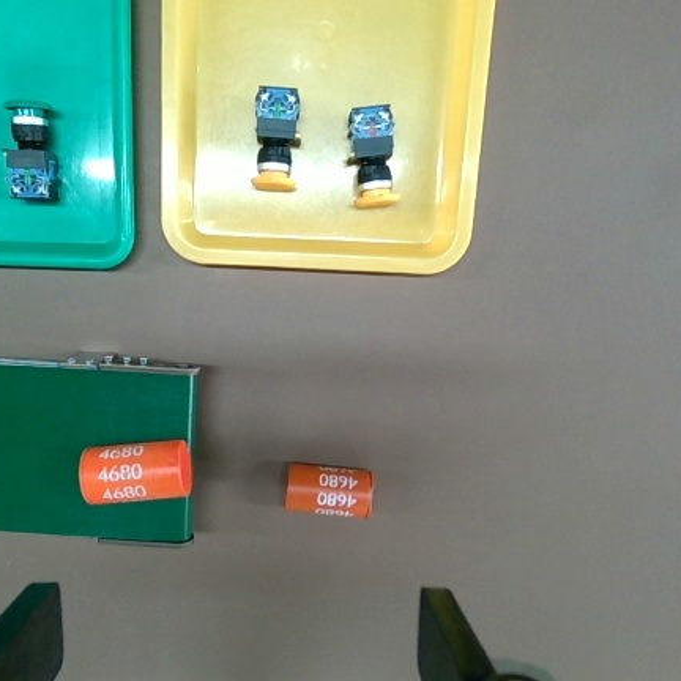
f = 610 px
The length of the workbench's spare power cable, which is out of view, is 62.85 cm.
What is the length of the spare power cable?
62.85 cm

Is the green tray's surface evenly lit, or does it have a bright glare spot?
It has a bright glare spot

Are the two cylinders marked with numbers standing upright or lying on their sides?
Both of them are lying on their sides.

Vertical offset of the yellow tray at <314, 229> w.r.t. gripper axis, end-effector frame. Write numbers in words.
Up: fifteen centimetres

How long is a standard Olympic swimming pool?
A standard Olympic swimming pool is 50 metres long.

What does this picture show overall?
A gripper's view of a grey-brown surface with a yellow tray and a green tray holding push-button switches, plus two orange cylinders labelled 4680, one of them on a green box-like object.

